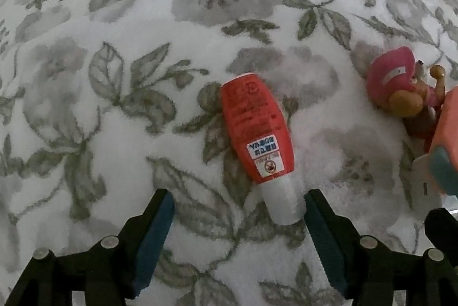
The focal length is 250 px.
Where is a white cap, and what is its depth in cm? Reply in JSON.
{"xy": [283, 199], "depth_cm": 11.4}
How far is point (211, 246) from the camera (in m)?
0.116
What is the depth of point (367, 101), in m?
0.144
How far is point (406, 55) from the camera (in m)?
0.116
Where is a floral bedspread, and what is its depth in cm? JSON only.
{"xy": [68, 78], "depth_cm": 13.6}
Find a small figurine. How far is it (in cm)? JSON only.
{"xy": [396, 86], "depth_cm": 11.9}
